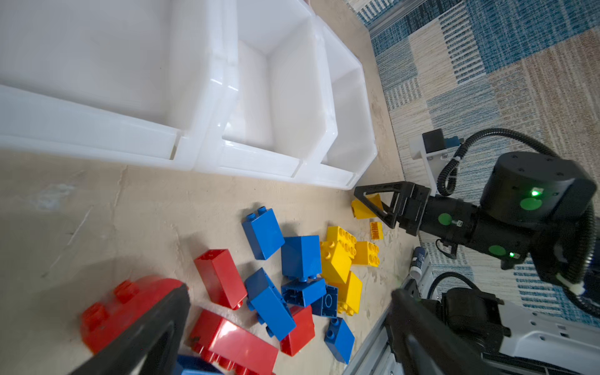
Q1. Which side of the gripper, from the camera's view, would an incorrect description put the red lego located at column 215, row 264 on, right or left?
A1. Right.

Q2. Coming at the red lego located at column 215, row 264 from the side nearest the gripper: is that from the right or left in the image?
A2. Right.

